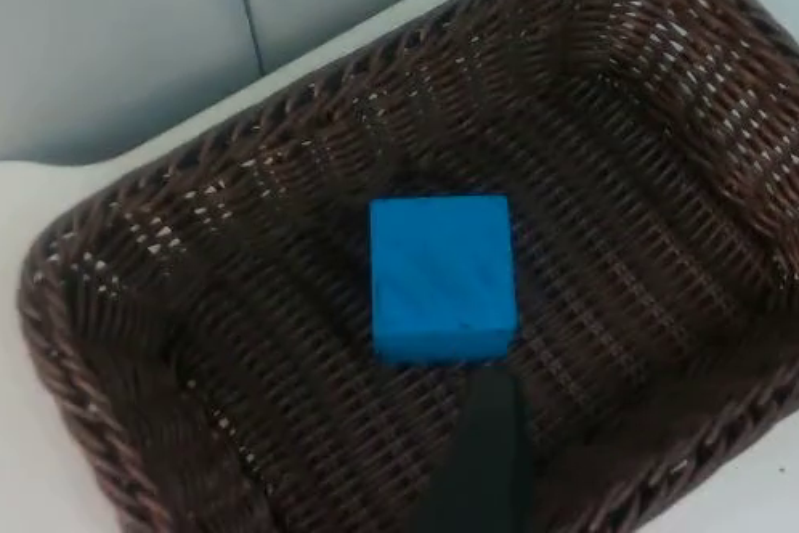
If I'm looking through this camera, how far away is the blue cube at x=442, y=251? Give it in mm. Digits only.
341
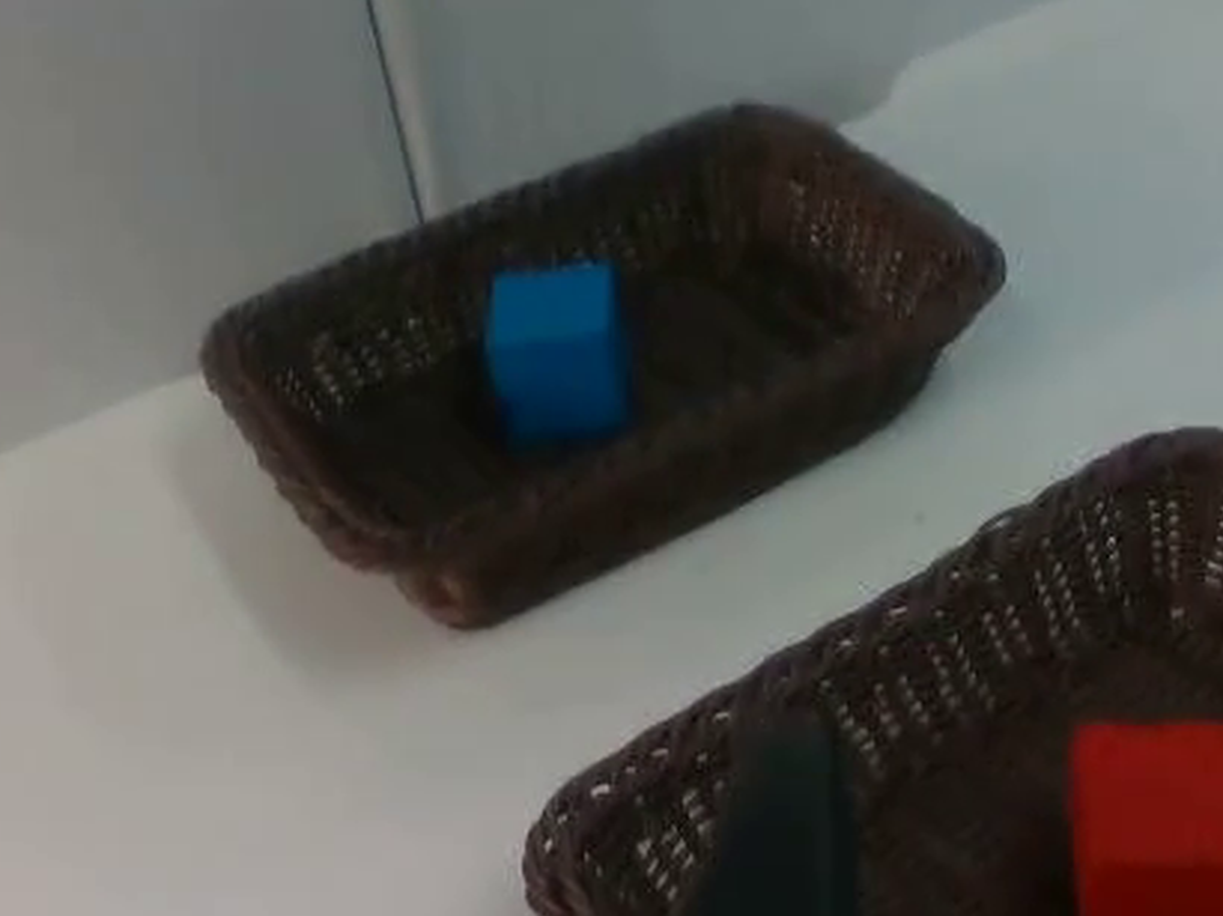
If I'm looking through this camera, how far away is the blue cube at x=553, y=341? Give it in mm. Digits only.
707
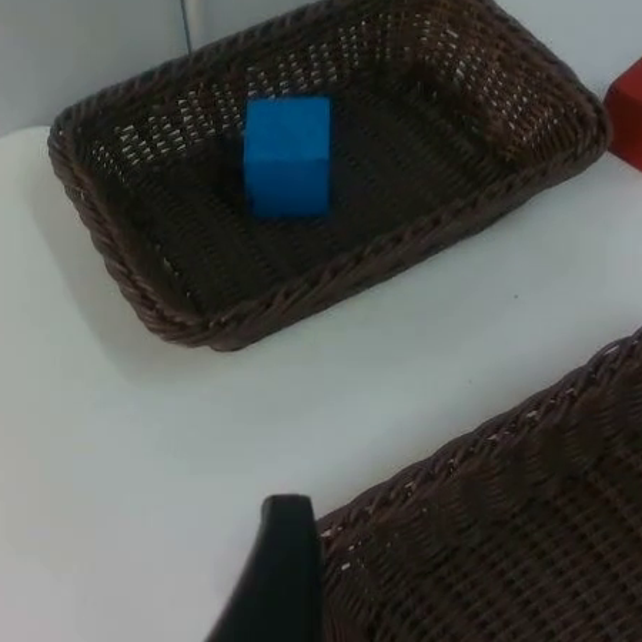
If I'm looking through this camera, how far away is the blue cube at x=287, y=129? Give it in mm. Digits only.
507
